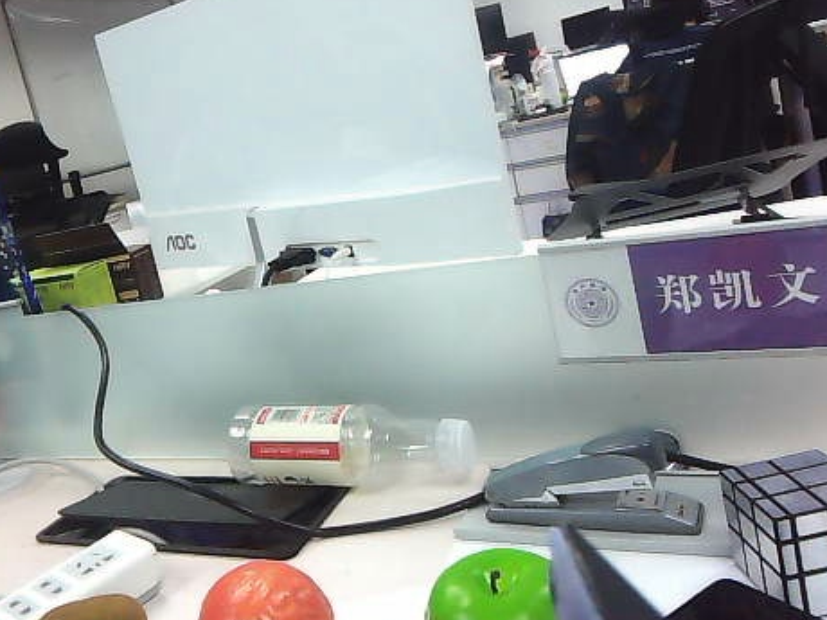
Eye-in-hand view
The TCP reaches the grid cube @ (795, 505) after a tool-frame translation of 250 mm to the right, 258 mm down and 217 mm forward.
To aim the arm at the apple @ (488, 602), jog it 89 mm to the right and 265 mm down.
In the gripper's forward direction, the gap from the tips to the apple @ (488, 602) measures 167 mm.
